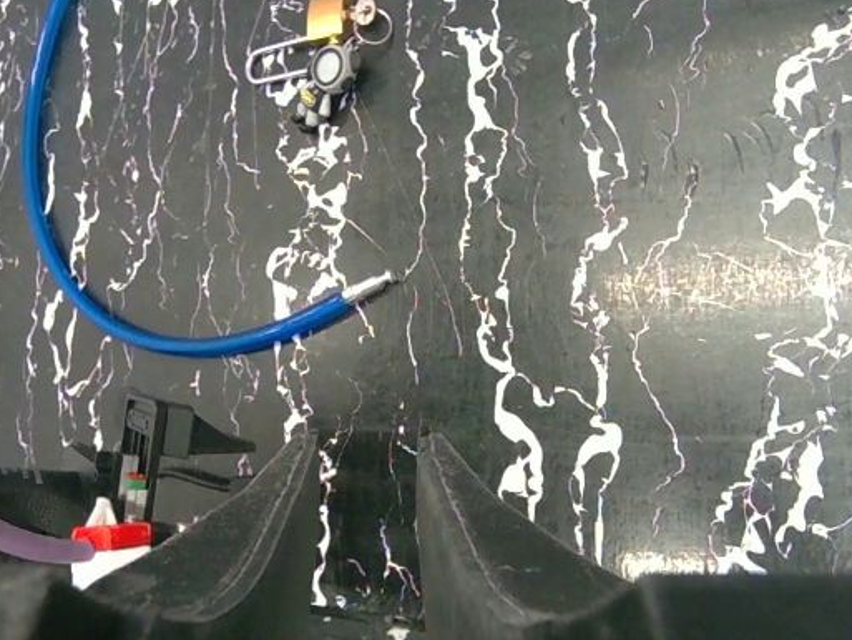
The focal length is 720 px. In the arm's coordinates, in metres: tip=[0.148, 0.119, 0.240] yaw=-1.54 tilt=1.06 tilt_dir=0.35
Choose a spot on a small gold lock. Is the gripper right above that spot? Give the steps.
Small gold lock: at (329, 15)
Going straight down, the gripper lands at: (603, 437)
Offset right in the image: about -0.144 m
Offset up in the image: about 0.254 m
Image right, in the arm's axes = (cos(yaw), sin(yaw)) = (cos(-1.54), sin(-1.54)) = (0.031, -1.000)
Image up, in the arm's axes = (-sin(yaw), cos(yaw)) = (1.000, 0.031)
Move = offset right * image right + offset up * image up = -0.144 * (0.031, -1.000) + 0.254 * (1.000, 0.031) = (0.250, 0.152) m
Target = tip + move = (0.148, 0.119) + (0.250, 0.152) = (0.398, 0.271) m
Length of the move = sqrt(0.250^2 + 0.152^2) = 0.293 m
Lined up (within 0.02 m)? 0.293 >= 0.02, so no
